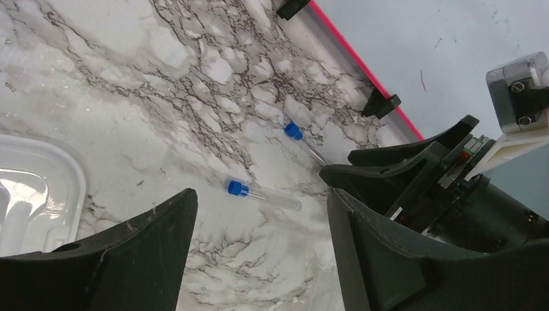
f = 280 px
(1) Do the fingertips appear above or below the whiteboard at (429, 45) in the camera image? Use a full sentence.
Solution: The fingertips appear below the whiteboard at (429, 45) in the camera image.
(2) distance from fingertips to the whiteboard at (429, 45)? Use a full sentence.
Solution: The distance from the fingertips to the whiteboard at (429, 45) is 24.2 cm.
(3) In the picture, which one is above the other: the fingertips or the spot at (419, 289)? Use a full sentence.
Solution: The fingertips appear above the spot at (419, 289) in the picture.
